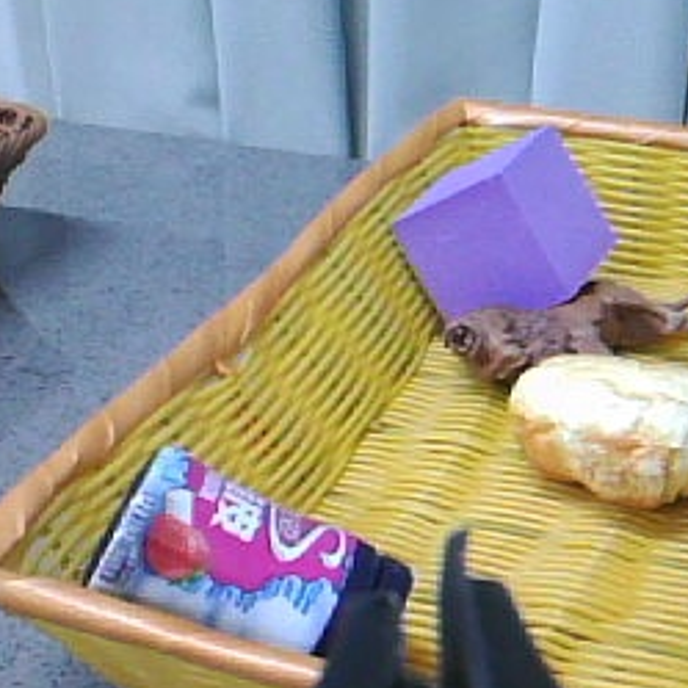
To decrease the gap between the purple block at <498, 225> and the pink packet at <244, 551> by moving only the purple block at <498, 225>, do I sweep it left or right in the image?
A: right B: left
B
Starting at the purple block at <498, 225> in the picture, which horizontal direction leads toward the pink packet at <244, 551>, right or left?
A: right B: left
B
If this picture were rotated 90 degrees counterclockwise, which of the purple block at <498, 225> or the pink packet at <244, 551> would be further left?
A: the purple block B: the pink packet
A
If a photographer sorted just the purple block at <498, 225> and the pink packet at <244, 551> into near and far layers, would the pink packet at <244, 551> go in the foreground or the background?
A: the foreground B: the background
A
Ranked by vertical place in the image, with rank 1 nearest the top edge, which of the pink packet at <244, 551> or the purple block at <498, 225> has the higher-numbered rank?
A: the pink packet B: the purple block
A
